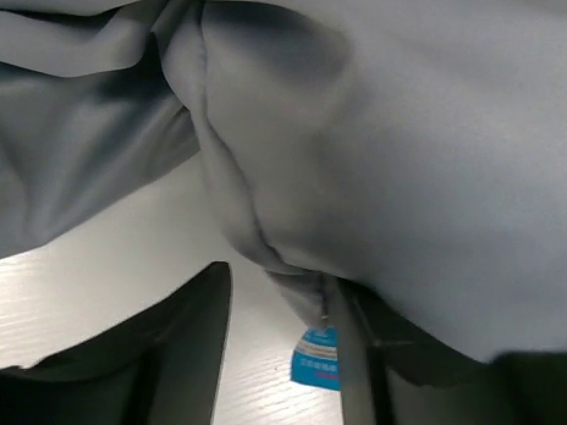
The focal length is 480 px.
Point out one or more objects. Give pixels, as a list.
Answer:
- small blue tag (317, 359)

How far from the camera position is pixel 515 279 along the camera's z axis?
0.115 m

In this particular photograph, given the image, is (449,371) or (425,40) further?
(425,40)

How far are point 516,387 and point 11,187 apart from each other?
217 millimetres

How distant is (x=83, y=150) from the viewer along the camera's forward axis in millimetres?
201

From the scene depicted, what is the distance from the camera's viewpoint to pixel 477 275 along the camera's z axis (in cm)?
11.5

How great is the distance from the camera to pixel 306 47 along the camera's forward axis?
113 mm

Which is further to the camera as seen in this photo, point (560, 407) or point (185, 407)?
point (185, 407)

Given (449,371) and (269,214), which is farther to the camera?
(269,214)

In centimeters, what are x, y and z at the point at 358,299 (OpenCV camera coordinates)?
(1.7, 2.0, 11.1)

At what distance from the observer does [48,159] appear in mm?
201

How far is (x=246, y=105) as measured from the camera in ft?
0.404

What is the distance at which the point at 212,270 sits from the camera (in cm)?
13.7

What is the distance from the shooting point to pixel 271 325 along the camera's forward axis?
11.26 inches

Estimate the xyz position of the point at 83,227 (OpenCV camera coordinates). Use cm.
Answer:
(-10.1, 0.8, 24.6)

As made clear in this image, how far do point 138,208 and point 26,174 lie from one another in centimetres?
6.3
